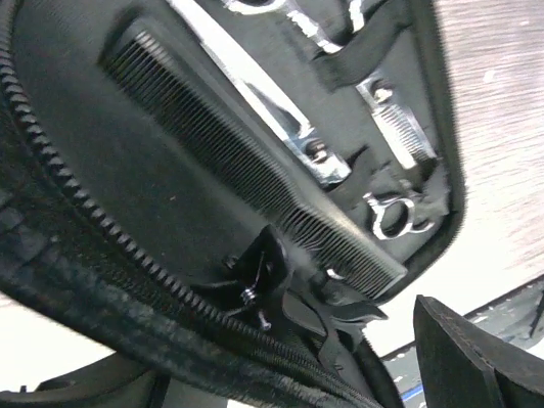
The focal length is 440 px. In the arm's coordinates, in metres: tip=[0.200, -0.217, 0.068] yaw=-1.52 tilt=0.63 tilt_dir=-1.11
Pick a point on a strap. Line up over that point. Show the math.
Strap: pixel (344, 66)
Spot straight below the gripper: (261, 234)
Error right in the image ≈ 0.042 m
Error up in the image ≈ 0.059 m
Image right, in the arm's axes = (cos(yaw), sin(yaw)) = (cos(-1.52), sin(-1.52)) = (0.051, -0.999)
Image up, in the arm's axes = (-sin(yaw), cos(yaw)) = (0.999, 0.051)
Move = error right × image right + error up × image up = 0.042 × (0.051, -0.999) + 0.059 × (0.999, 0.051) = (0.061, -0.039) m
New position = tip + move = (0.200, -0.217) + (0.061, -0.039) = (0.261, -0.256) m
Distance to move = √(0.061² + (-0.039)²) = 0.072 m
Lined up already (within 0.02 m)? 0.072 ≥ 0.02, so no
